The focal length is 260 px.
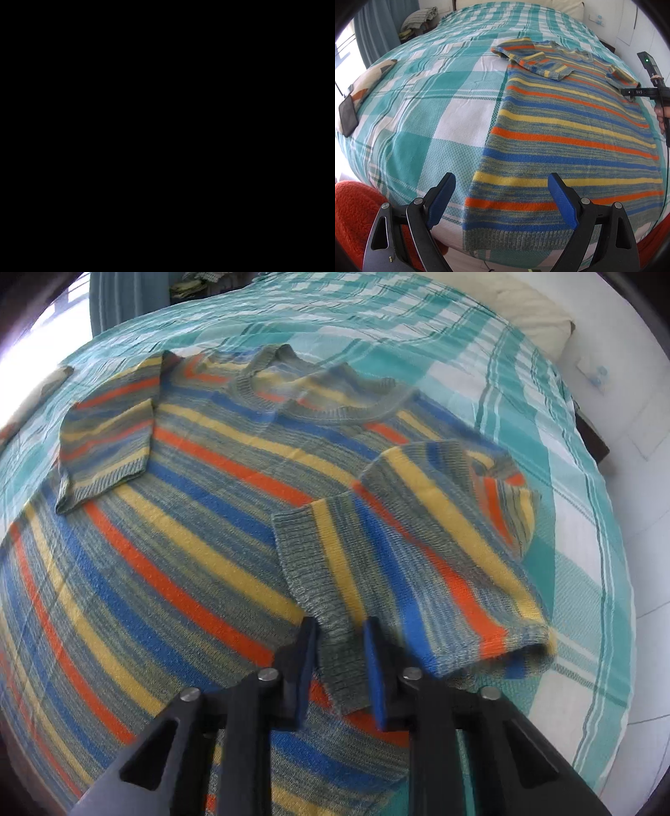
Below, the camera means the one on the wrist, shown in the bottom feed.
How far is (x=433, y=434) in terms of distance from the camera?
159mm

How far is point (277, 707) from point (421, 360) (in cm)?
34.6

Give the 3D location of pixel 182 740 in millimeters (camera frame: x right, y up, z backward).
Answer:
(-39, -45, -44)

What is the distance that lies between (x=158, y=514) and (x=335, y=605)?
0.340 feet

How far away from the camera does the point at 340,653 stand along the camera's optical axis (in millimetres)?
97

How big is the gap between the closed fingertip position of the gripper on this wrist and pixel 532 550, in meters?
0.134

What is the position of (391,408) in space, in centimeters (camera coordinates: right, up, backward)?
(4.0, 11.1, -16.5)

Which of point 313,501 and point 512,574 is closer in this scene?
point 512,574

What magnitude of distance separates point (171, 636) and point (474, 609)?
4.73 inches

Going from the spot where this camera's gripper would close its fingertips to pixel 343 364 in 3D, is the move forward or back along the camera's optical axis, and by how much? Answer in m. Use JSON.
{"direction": "forward", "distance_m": 0.052}

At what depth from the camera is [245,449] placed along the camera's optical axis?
0.136m

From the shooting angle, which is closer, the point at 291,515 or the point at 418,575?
the point at 418,575

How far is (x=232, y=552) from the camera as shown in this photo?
0.360 ft

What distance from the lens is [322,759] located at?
0.259 feet

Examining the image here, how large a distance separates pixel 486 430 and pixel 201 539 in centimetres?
24.2

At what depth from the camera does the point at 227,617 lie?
0.324 ft

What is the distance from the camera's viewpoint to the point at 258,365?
18.1cm

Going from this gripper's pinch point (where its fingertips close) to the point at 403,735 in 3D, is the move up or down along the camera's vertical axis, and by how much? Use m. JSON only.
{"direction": "down", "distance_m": 0.037}

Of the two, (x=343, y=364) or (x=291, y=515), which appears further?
(x=343, y=364)

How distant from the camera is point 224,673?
8.9cm

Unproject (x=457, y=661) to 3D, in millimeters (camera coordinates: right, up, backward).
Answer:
(39, -34, -74)

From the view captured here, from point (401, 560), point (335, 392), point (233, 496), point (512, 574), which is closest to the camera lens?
point (512, 574)

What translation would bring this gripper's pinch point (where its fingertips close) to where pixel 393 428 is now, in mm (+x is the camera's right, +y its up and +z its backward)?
(36, 124, -27)

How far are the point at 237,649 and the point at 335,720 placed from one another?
0.158 feet

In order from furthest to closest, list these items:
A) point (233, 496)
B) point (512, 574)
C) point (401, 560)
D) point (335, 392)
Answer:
point (335, 392) → point (233, 496) → point (401, 560) → point (512, 574)

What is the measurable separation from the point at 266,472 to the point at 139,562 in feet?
0.270

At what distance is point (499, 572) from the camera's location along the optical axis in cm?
8.0
